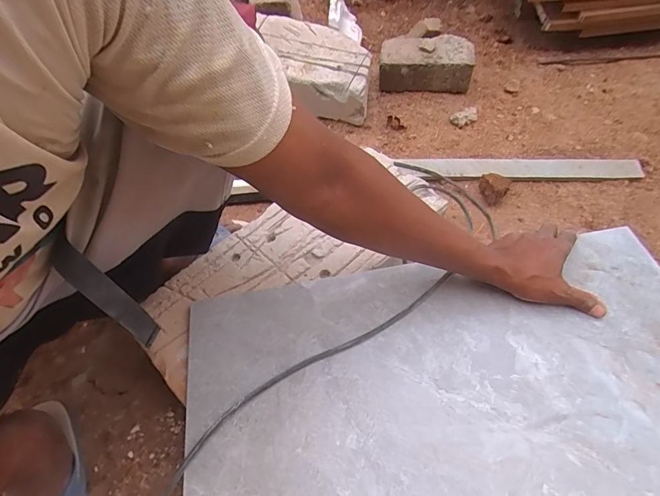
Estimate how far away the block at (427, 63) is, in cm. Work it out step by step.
Edges: (379, 62), (475, 64)
True size ≈ 22.6 cm
Apparent size = √((475 - 379)² + (64 - 62)²) = 96 px
Focal length ≈ 390 px
Depth = focal length × true size / apparent size = 390 × 22.6 / 96 = 91.8 cm
